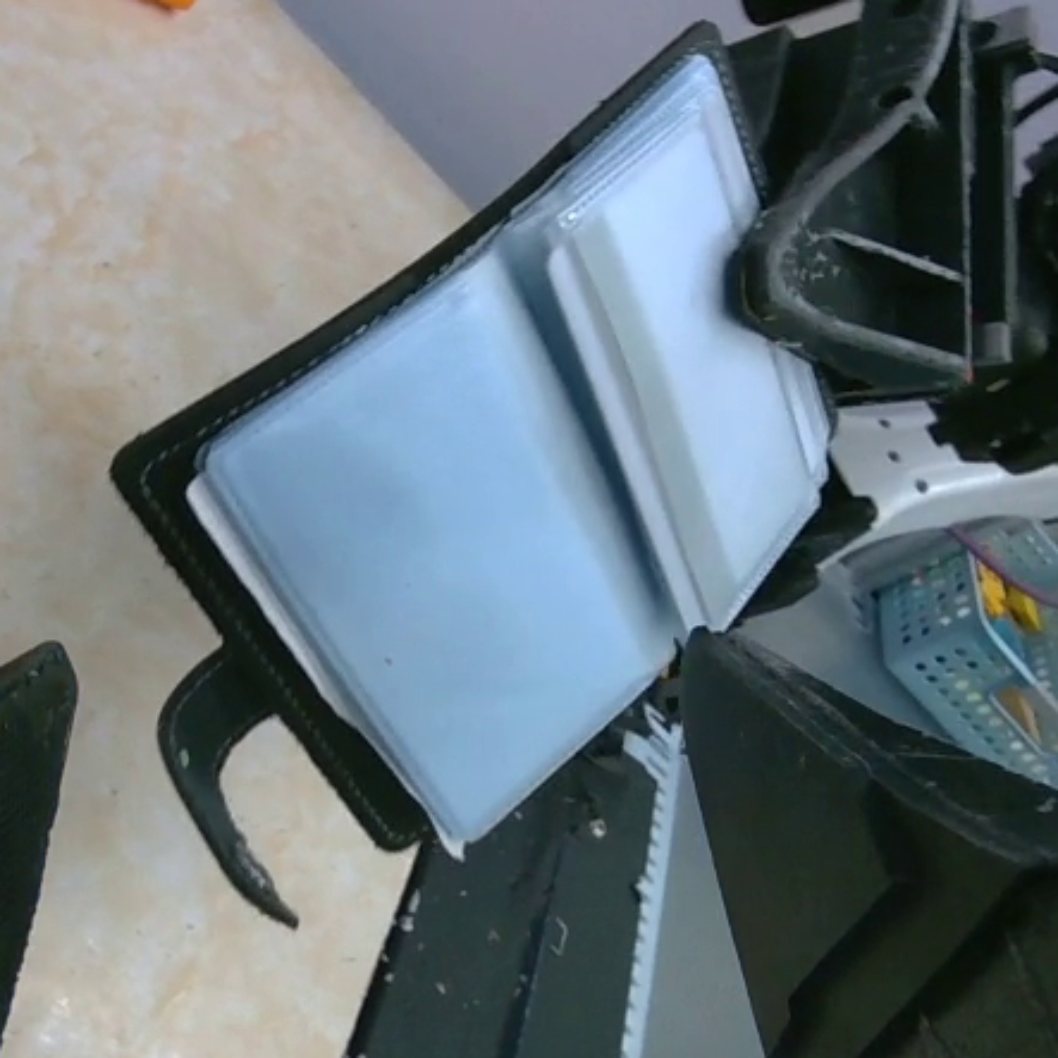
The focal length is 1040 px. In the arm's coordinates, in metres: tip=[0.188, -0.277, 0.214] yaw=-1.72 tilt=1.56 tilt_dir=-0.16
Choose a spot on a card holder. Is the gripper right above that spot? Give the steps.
Card holder: pixel (208, 715)
Spot straight below the gripper: (220, 778)
Error right in the image: about -0.005 m
Error up in the image: about 0.009 m
Image right, in the arm's axes = (cos(yaw), sin(yaw)) = (cos(-1.72), sin(-1.72)) = (-0.149, -0.989)
Image up, in the arm's axes = (-sin(yaw), cos(yaw)) = (0.989, -0.149)
Move = error right * image right + error up * image up = -0.005 * (-0.149, -0.989) + 0.009 * (0.989, -0.149) = (0.010, 0.004) m
Goal = tip + move = (0.188, -0.277) + (0.010, 0.004) = (0.198, -0.273) m
Length of the move = sqrt(0.010^2 + 0.004^2) = 0.011 m
Lined up (within 0.02 m)? 0.011 < 0.02, so yes
